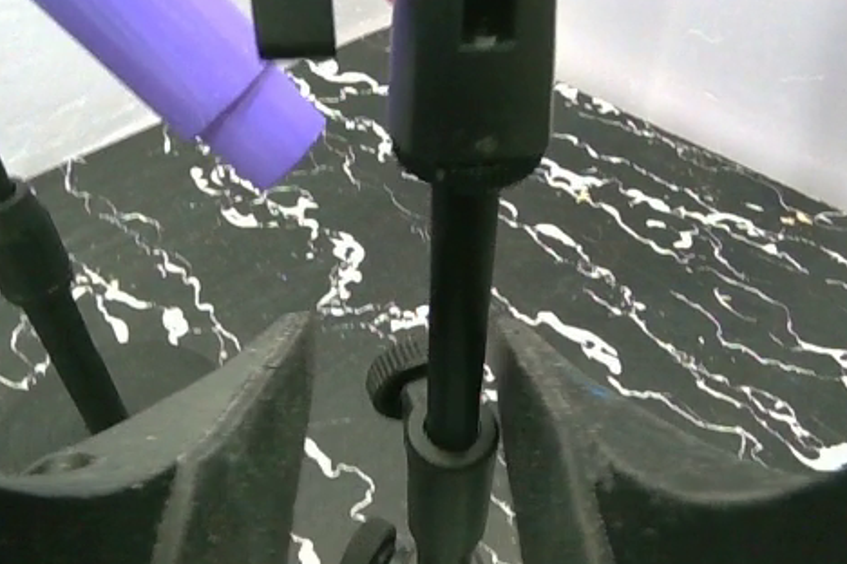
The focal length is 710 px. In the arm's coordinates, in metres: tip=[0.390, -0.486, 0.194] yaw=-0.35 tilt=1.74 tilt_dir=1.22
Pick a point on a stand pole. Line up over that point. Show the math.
Stand pole: at (462, 277)
Spot straight below the gripper: (402, 365)
Offset right in the image ≈ 0.010 m
Offset up in the image ≈ -0.023 m (as if seen from straight overhead; perspective puts the point's pixel above the landing spot)
Image right, in the arm's axes = (cos(yaw), sin(yaw)) = (cos(-0.35), sin(-0.35)) = (0.939, -0.343)
Image up, in the arm's axes = (-sin(yaw), cos(yaw)) = (0.343, 0.939)
Move = offset right × image right + offset up × image up = 0.010 × (0.939, -0.343) + (-0.023) × (0.343, 0.939) = (0.002, -0.025) m
Goal = tip + move = (0.390, -0.486) + (0.002, -0.025) = (0.392, -0.511) m
Length of the move = √(0.002² + (-0.025)²) = 0.025 m
Lined up already (within 0.02 m)? 0.025 ≥ 0.02, so no
